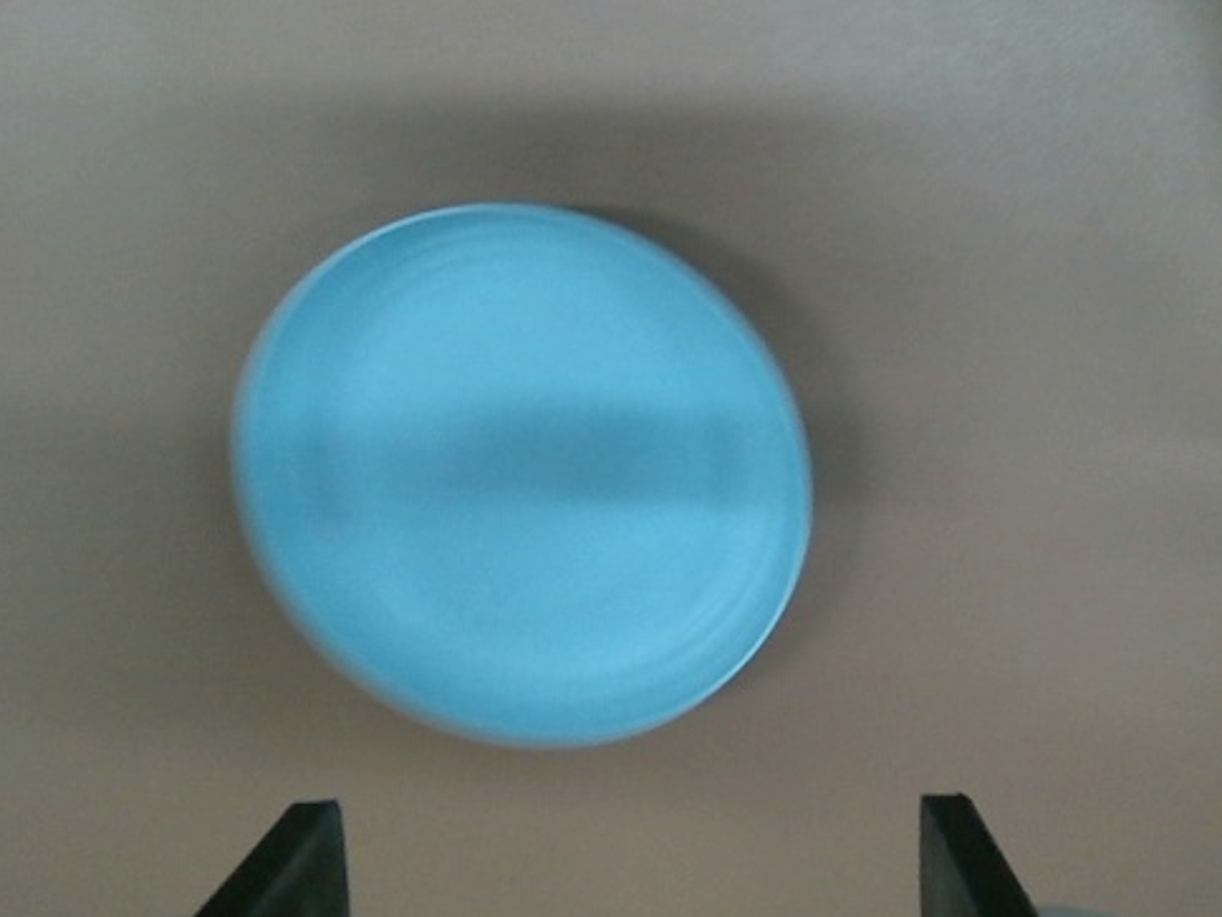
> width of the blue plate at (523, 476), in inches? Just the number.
8.2
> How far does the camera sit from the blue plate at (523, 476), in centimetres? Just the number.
35.6
